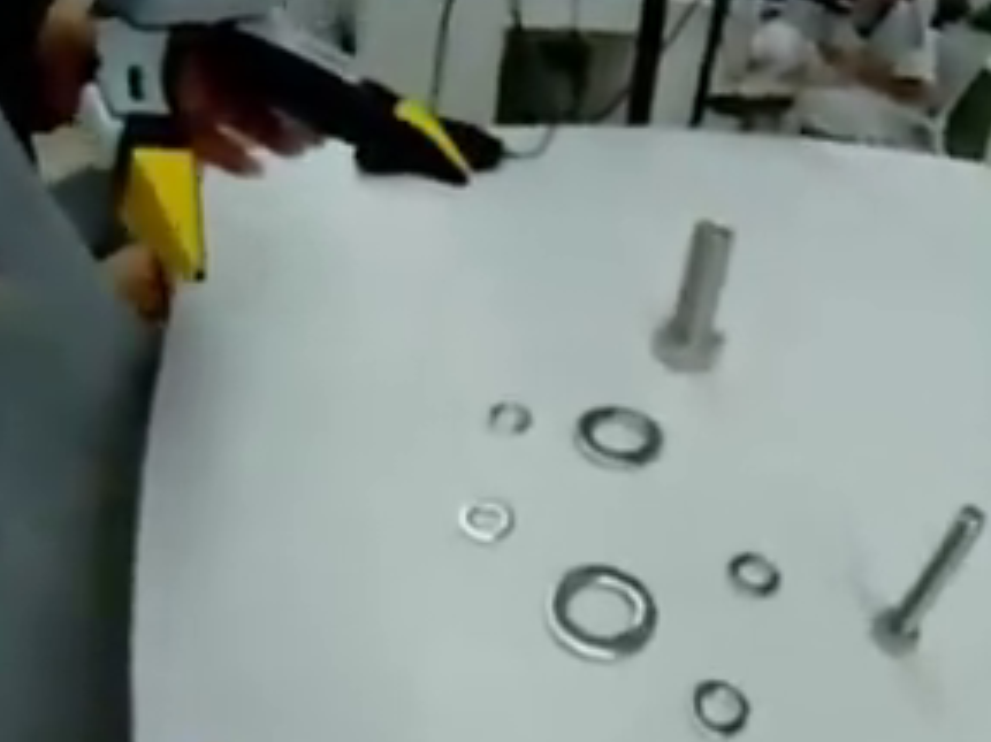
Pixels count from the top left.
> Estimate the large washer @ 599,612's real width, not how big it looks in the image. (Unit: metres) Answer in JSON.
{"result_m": 0.035}
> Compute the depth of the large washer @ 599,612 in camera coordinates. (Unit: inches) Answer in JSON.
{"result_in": 9.1}
